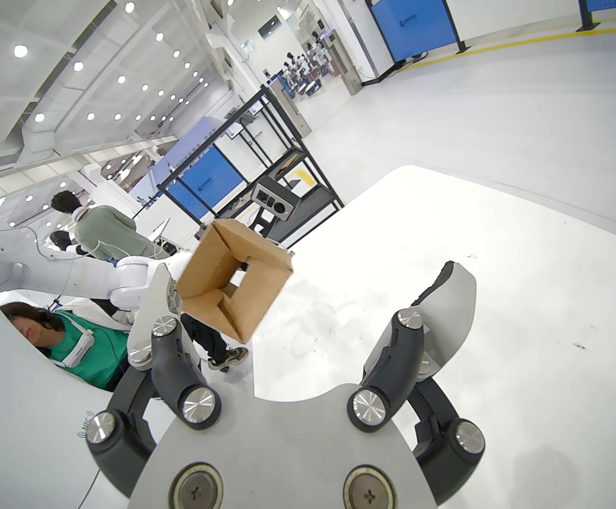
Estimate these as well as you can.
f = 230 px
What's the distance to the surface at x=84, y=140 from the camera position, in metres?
4.561 m.
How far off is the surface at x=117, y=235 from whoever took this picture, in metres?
1.953 m.
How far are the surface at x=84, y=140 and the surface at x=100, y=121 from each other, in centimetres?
50.4 cm.
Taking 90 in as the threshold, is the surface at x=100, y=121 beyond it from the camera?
Yes.
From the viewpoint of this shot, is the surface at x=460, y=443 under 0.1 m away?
Yes.
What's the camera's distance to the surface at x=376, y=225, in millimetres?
558 mm.
